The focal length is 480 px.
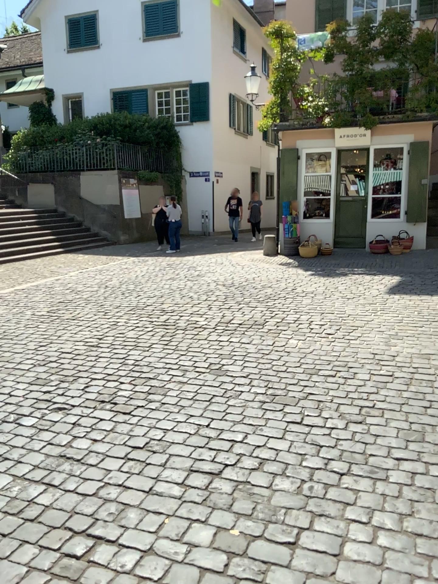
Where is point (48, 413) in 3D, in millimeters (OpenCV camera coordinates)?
(-1271, 906, 3580)

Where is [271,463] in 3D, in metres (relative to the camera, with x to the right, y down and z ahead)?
(0.29, 0.99, 2.77)

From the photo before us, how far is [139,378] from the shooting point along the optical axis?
421 cm

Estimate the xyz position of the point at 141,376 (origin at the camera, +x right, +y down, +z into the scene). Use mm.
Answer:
(-689, 756, 4254)

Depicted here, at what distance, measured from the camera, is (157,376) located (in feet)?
13.9

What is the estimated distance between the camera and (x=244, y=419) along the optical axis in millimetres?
3311

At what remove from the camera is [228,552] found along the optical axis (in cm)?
213

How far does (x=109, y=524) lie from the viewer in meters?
2.33

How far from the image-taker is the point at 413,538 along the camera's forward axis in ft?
7.09

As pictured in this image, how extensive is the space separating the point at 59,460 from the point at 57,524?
23.7 inches

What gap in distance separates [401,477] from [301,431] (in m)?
0.69

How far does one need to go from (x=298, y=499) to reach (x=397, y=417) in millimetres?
1148

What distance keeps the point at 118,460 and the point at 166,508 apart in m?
0.57

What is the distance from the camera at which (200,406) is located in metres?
3.60

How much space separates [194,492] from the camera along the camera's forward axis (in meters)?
2.55

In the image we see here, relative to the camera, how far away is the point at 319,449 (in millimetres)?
2891
